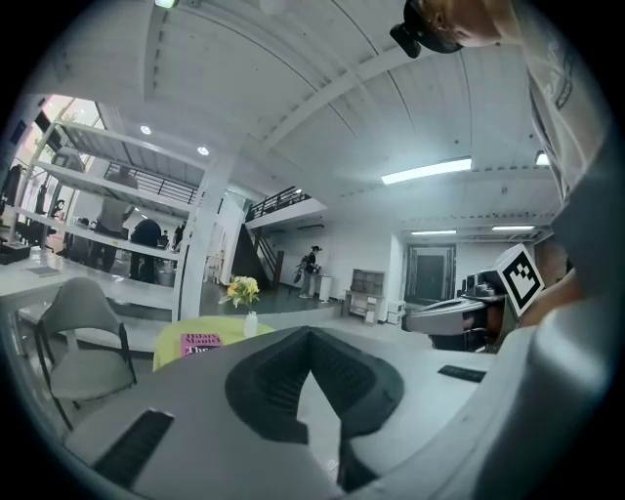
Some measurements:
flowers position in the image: (242, 288)
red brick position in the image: Not visible
